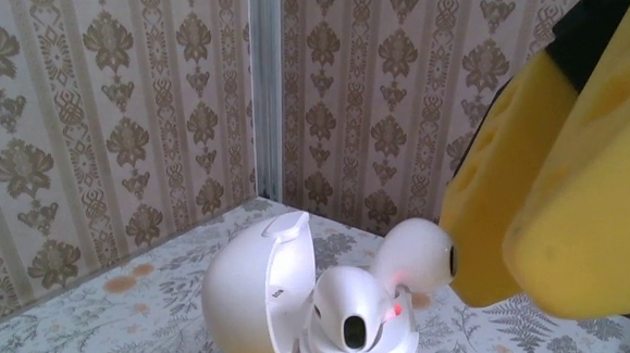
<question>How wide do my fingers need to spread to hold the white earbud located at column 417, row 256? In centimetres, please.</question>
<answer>1.6 centimetres.</answer>
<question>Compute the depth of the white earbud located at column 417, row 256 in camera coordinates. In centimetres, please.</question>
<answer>8.4 centimetres.</answer>
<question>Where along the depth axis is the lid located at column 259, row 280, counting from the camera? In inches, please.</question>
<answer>2.6 inches.</answer>
